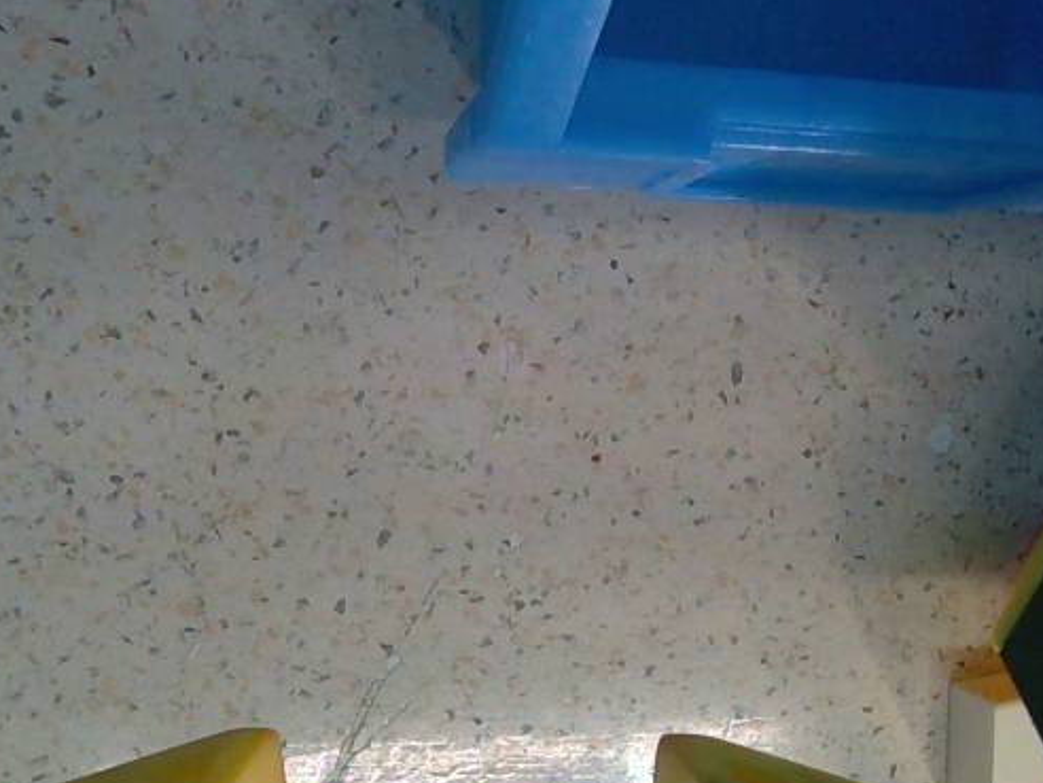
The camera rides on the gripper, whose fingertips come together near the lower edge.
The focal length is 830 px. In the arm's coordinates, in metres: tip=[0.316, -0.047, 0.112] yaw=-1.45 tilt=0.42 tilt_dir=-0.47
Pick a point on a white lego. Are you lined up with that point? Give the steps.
White lego: at (997, 743)
Where the gripper would land: (365, 567)
Gap right in the picture ≈ 0.166 m
Gap up in the picture ≈ -0.054 m
Picture right, in the arm's axes = (cos(yaw), sin(yaw)) = (cos(-1.45), sin(-1.45)) = (0.121, -0.993)
Picture up, in the arm's axes = (-sin(yaw), cos(yaw)) = (0.993, 0.121)
Move = gap right · picture right + gap up · picture up = 0.166 · (0.121, -0.993) + (-0.054) · (0.993, 0.121) = (-0.034, -0.171) m
Goal = tip + move = (0.316, -0.047) + (-0.034, -0.171) = (0.282, -0.218) m
Length of the move = √((-0.034)² + (-0.171)²) = 0.174 m
Lined up (within 0.02 m)? 0.174 ≥ 0.02, so no
